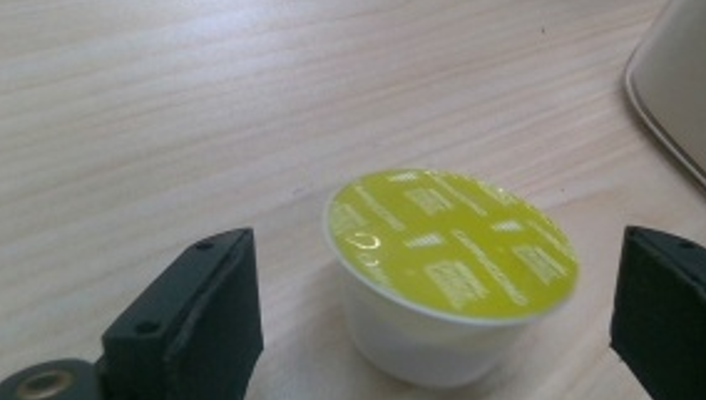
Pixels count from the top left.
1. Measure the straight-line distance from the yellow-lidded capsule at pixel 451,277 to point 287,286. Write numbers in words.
Five centimetres
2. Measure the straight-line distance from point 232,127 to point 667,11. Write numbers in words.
Fifteen centimetres
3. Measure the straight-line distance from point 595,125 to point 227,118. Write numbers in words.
Thirteen centimetres
